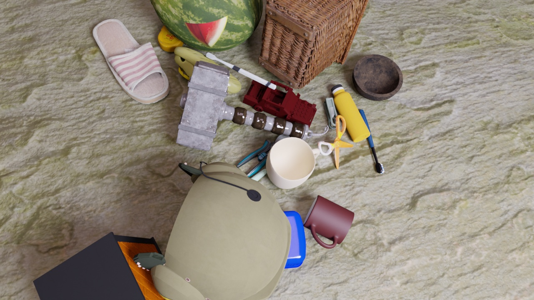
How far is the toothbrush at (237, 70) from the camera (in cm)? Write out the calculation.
Edges: (206, 53), (276, 88)
Actual size across the view ≈ 18.1 cm
Size in pixels = √((276 − 206)² + (88 − 53)²) = 78 px
Focal length ≈ 380 px
Depth = focal length × actual size ÷ size in pixels = 380 × 18.1 ÷ 78 = 88.2 cm
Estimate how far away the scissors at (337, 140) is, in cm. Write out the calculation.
Edges: (344, 118), (320, 153)
Actual size across the view ≈ 9.5 cm
Size in pixels = √((344 − 320)² + (153 − 118)²) = 42 px
Depth = focal length × actual size ÷ size in pixels = 380 × 9.5 ÷ 42 = 86.0 cm
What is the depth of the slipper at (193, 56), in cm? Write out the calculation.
Edges: (174, 60), (240, 82)
Actual size across the view ≈ 16.5 cm
Size in pixels = √((240 − 174)² + (82 − 60)²) = 70 px
Depth = focal length × actual size ÷ size in pixels = 380 × 16.5 ÷ 70 = 89.6 cm
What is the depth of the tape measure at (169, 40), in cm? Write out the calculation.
Edges: (161, 27), (182, 46)
Actual size across the view ≈ 6.9 cm
Size in pixels = √((182 − 161)² + (46 − 27)²) = 28 px
Depth = focal length × actual size ÷ size in pixels = 380 × 6.9 ÷ 28 = 93.6 cm
